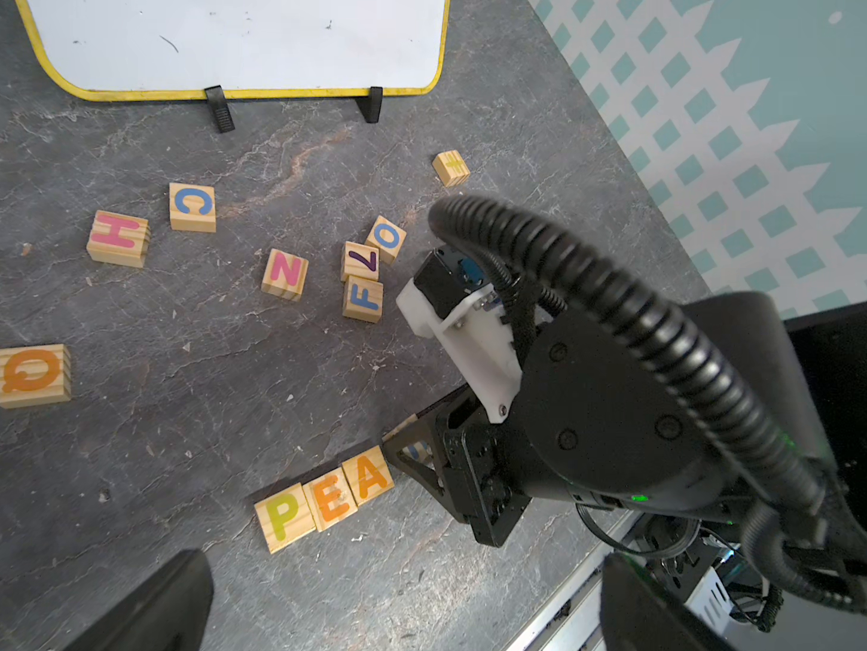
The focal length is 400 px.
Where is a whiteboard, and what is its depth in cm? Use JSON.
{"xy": [114, 48], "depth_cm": 27.6}
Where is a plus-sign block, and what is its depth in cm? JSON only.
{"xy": [449, 166], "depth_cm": 42.3}
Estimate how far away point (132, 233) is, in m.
0.272
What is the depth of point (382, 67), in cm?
39.7
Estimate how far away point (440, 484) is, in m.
0.259
